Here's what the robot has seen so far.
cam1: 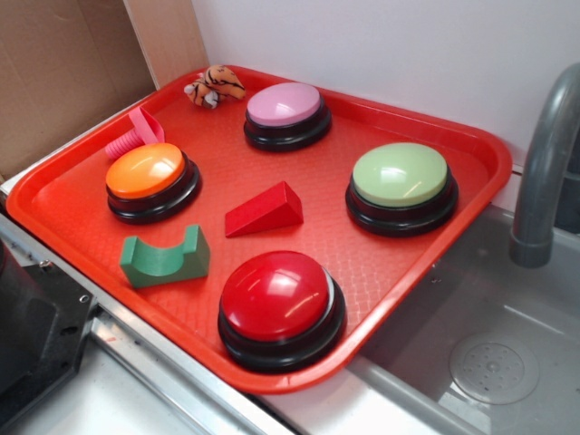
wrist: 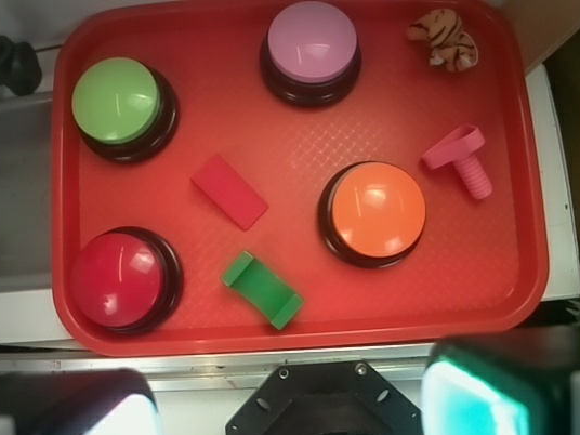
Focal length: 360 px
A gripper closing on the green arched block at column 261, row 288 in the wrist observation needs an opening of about 30mm.
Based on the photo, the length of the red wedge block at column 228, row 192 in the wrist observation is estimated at 65mm.
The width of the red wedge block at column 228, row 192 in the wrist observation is 32mm.
